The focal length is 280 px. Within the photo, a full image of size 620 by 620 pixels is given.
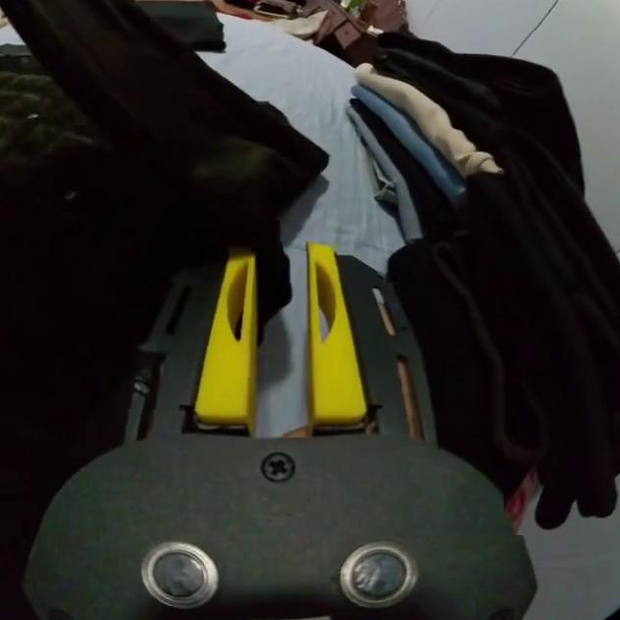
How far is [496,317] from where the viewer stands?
0.622ft

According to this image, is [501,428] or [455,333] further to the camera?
[455,333]

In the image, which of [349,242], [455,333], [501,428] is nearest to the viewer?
[501,428]

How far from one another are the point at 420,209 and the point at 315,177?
0.127 m

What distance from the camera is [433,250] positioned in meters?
0.234

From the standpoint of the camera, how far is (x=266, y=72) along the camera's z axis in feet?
1.125

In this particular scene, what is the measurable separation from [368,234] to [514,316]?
17.5 centimetres

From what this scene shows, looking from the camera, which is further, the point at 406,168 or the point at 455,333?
the point at 406,168

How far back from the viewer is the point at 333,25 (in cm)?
93.4

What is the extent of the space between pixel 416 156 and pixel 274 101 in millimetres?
218

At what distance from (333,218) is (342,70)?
51.8cm

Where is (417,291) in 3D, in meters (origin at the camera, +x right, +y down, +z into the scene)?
(0.097, -0.015, 0.239)

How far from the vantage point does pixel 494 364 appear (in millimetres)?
184

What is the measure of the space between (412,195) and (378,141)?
0.114 meters

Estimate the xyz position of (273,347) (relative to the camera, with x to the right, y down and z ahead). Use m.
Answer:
(-0.027, 0.029, 0.208)

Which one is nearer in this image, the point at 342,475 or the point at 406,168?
the point at 342,475

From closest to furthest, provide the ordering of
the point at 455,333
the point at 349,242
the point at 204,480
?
the point at 204,480 < the point at 455,333 < the point at 349,242

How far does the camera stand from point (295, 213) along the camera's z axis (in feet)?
0.843

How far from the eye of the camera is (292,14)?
3.989ft

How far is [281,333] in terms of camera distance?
214 millimetres

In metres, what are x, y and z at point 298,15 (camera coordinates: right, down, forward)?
(-0.030, -2.048, 1.203)

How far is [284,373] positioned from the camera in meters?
0.208

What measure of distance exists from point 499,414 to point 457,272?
0.120 metres
